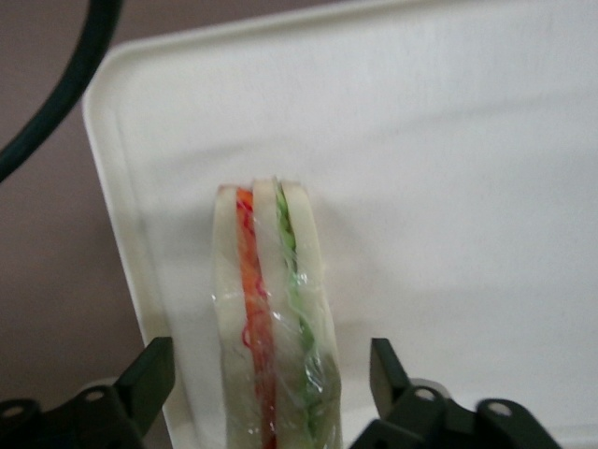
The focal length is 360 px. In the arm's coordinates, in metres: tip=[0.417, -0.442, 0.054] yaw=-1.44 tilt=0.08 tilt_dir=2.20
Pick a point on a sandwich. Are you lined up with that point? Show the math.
Sandwich: at (271, 318)
Going straight down, the gripper lands at: (274, 345)
Gap right in the image ~ 0.001 m
Gap up in the image ~ 0.020 m
Image right, in the arm's axes = (cos(yaw), sin(yaw)) = (cos(-1.44), sin(-1.44)) = (0.130, -0.991)
Image up, in the arm's axes = (-sin(yaw), cos(yaw)) = (0.991, 0.130)
Move = gap right * image right + gap up * image up = 0.001 * (0.130, -0.991) + 0.020 * (0.991, 0.130) = (0.020, 0.002) m
Target = tip + move = (0.417, -0.442) + (0.020, 0.002) = (0.437, -0.440) m
Distance to move = sqrt(0.020**2 + 0.002**2) = 0.02010 m
Lined up (within 0.02 m)? 0.02010 >= 0.02, so no
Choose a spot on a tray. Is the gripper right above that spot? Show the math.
Tray: at (449, 150)
Going straight down, the gripper lands at: (274, 345)
Gap right in the image ~ 0.087 m
Gap up in the image ~ 0.085 m
Image right, in the arm's axes = (cos(yaw), sin(yaw)) = (cos(-1.44), sin(-1.44)) = (0.130, -0.991)
Image up, in the arm's axes = (-sin(yaw), cos(yaw)) = (0.991, 0.130)
Move = gap right * image right + gap up * image up = 0.087 * (0.130, -0.991) + 0.085 * (0.991, 0.130) = (0.096, -0.075) m
Target = tip + move = (0.417, -0.442) + (0.096, -0.075) = (0.513, -0.517) m
Distance to move = sqrt(0.096**2 + (-0.075)**2) = 0.122 m
Lined up (within 0.02 m)? 0.122 >= 0.02, so no
